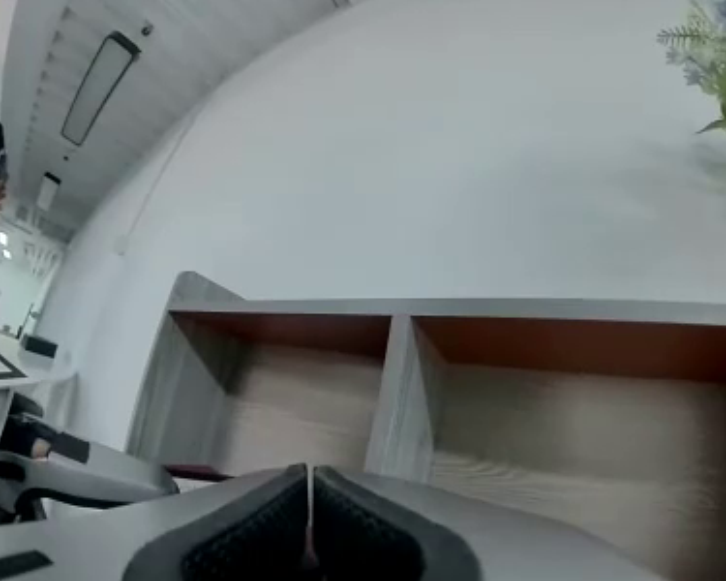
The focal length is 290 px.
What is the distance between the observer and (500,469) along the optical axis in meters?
0.232

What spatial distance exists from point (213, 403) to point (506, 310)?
1.313ft

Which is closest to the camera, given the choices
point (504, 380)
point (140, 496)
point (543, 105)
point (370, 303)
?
point (140, 496)

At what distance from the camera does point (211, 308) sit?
27.6 cm

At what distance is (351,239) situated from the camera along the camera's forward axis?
42.5 cm

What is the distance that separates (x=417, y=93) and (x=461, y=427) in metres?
0.546

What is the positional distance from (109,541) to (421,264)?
14.02 inches

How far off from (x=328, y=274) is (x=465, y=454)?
0.284m

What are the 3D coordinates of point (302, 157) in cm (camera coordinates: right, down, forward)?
(-11.8, -28.1, 58.3)

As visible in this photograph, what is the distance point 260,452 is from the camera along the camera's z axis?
13.05 inches

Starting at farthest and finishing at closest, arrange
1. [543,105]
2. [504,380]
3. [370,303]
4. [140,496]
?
[543,105]
[504,380]
[370,303]
[140,496]

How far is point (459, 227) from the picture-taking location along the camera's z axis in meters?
0.356

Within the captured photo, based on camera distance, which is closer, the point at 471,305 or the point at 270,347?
the point at 471,305

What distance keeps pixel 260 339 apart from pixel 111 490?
30.0cm

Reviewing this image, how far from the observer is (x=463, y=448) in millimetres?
253

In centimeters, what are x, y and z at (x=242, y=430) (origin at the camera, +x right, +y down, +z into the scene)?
(-16.4, 19.7, 35.7)

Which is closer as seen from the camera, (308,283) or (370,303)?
(370,303)

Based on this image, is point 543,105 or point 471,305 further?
point 543,105

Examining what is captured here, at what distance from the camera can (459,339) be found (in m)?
0.212

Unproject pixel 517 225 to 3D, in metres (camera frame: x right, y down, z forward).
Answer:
(0.178, -0.075, 0.326)

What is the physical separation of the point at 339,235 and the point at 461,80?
0.363m

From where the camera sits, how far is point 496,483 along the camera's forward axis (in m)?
0.227

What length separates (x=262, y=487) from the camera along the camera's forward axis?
0.245 ft
